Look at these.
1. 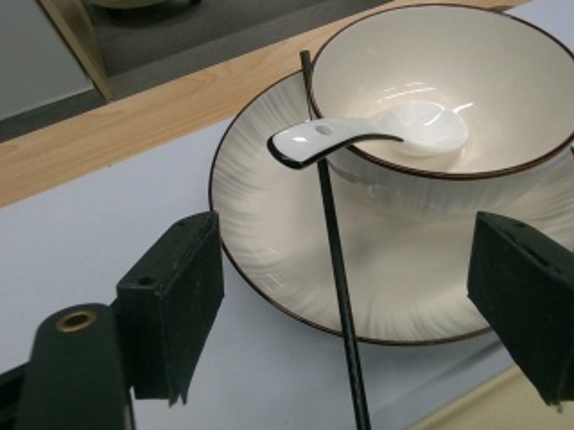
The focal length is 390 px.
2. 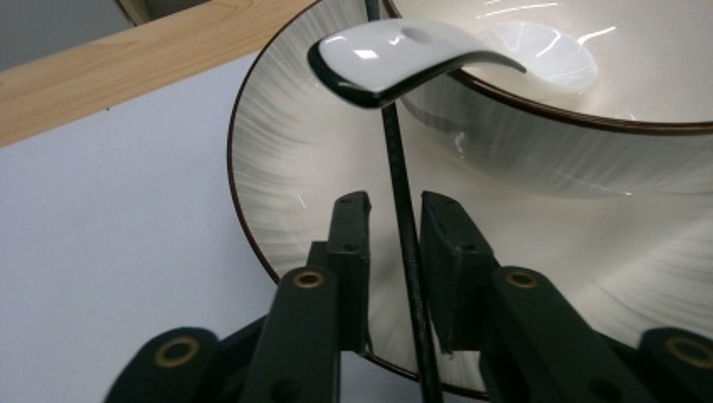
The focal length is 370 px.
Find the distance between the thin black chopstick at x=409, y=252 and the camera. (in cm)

About 8.8cm from the camera.

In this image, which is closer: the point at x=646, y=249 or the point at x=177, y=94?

The point at x=646, y=249, it seems.

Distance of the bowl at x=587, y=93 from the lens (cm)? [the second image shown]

Roughly 13.3cm from the viewpoint.

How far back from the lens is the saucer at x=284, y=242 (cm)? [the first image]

It's 20.1cm away.

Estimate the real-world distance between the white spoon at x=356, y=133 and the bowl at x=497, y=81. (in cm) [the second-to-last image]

Approximately 9.9cm.

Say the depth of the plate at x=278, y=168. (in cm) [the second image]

Approximately 13.7cm.

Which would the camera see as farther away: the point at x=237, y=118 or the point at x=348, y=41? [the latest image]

The point at x=237, y=118 is more distant.

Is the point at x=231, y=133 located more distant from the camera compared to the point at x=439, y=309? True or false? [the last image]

true

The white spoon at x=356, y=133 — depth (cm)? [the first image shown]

The white spoon at x=356, y=133 sits about 14.3cm away.

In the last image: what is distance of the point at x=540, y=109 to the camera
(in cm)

That's 7.2cm.

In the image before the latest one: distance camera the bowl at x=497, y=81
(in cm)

It's roughly 18.9cm from the lens.

